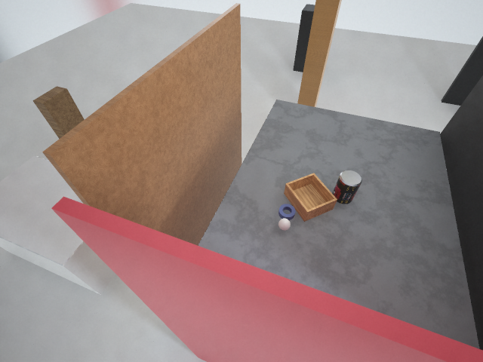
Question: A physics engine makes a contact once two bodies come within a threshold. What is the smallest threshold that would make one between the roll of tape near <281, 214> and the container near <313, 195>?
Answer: about 1 cm

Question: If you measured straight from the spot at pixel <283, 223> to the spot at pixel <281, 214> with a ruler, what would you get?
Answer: about 5 cm

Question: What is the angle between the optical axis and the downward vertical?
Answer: about 41°

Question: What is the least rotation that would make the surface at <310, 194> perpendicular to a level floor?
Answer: about 90°

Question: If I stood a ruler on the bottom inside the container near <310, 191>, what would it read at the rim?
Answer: about 5 cm

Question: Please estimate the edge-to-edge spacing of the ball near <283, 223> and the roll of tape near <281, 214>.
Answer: about 1 cm

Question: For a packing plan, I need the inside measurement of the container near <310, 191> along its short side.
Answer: about 11 cm

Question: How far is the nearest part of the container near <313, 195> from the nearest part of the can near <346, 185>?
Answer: about 3 cm

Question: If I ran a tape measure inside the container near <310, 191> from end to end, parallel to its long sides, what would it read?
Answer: about 12 cm

